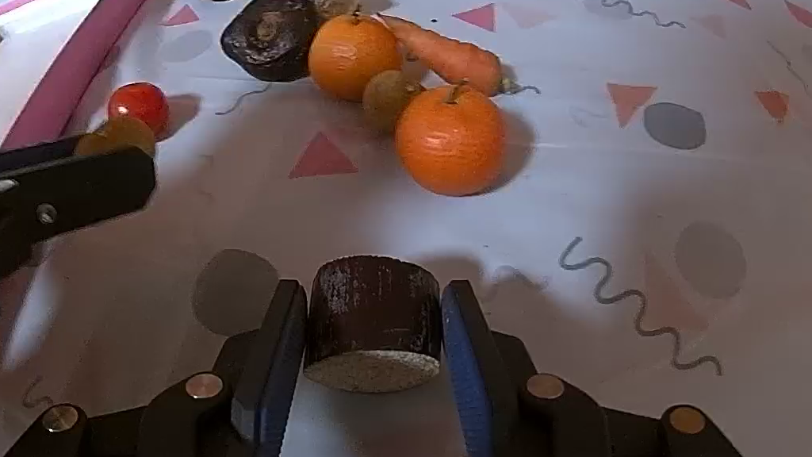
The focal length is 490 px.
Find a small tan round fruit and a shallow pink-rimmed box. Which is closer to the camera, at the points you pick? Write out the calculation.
Small tan round fruit: at (389, 90), depth ≈ 18.8 cm
Shallow pink-rimmed box: at (6, 86), depth ≈ 27.0 cm
Depths: 18.8 < 27.0
Closer to the camera: small tan round fruit
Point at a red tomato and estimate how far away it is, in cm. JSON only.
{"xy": [143, 101], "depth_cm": 20.3}
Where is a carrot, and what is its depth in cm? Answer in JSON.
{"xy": [460, 62], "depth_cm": 20.1}
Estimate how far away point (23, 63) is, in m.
0.289
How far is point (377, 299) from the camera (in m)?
0.113
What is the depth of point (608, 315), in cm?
13.6
